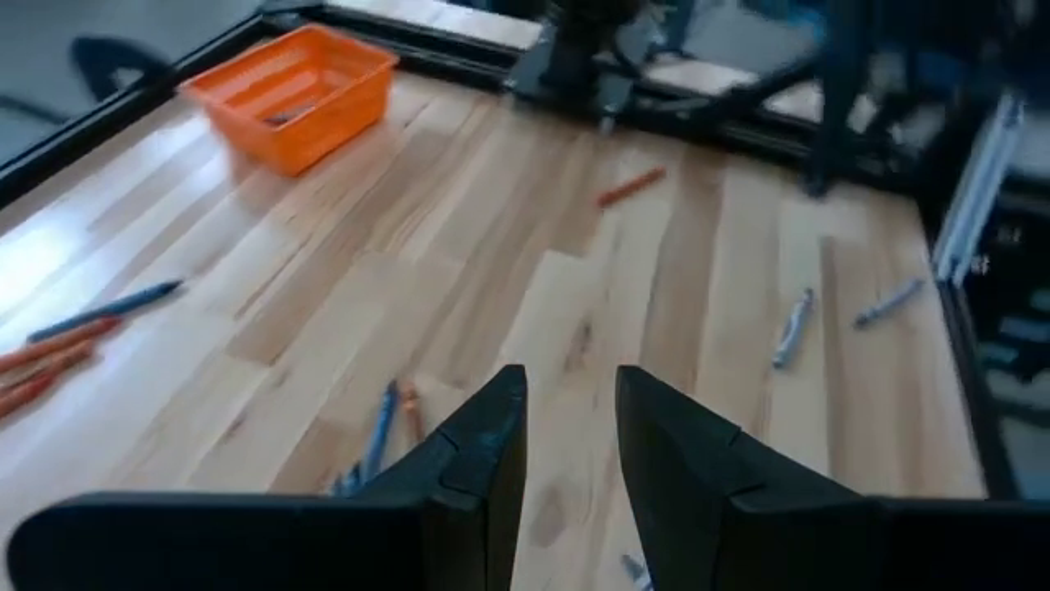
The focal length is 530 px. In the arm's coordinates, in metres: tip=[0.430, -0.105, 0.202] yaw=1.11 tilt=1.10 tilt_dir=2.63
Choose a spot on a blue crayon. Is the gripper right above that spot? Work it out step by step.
Blue crayon: at (148, 296)
Going straight down, the gripper lands: below the picture
Gap right in the picture: about -0.258 m
Gap up in the picture: about 0.190 m
Picture right, in the arm's axes = (cos(yaw), sin(yaw)) = (cos(1.11), sin(1.11)) = (0.445, 0.896)
Picture up, in the arm's axes = (-sin(yaw), cos(yaw)) = (-0.896, 0.445)
Move = gap right * picture right + gap up * picture up = -0.258 * (0.445, 0.896) + 0.190 * (-0.896, 0.445) = (-0.285, -0.147) m
New position = tip + move = (0.430, -0.105) + (-0.285, -0.147) = (0.145, -0.252) m
Distance to move = sqrt((-0.285)^2 + (-0.147)^2) = 0.321 m
Lined up (within 0.02 m)? 0.321 >= 0.02, so no
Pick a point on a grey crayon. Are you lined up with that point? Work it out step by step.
Grey crayon: at (913, 288)
Going straight down, the gripper lands: below the picture
Gap right in the picture: about 0.324 m
Gap up in the picture: about 0.241 m
Picture right, in the arm's axes = (cos(yaw), sin(yaw)) = (cos(1.11), sin(1.11)) = (0.445, 0.896)
Picture up, in the arm's axes = (-sin(yaw), cos(yaw)) = (-0.896, 0.445)
Move = gap right * picture right + gap up * picture up = 0.324 * (0.445, 0.896) + 0.241 * (-0.896, 0.445) = (-0.072, 0.398) m
New position = tip + move = (0.430, -0.105) + (-0.072, 0.398) = (0.358, 0.293) m
Distance to move = sqrt((-0.072)^2 + 0.398^2) = 0.404 m
Lined up (within 0.02 m)? 0.404 >= 0.02, so no
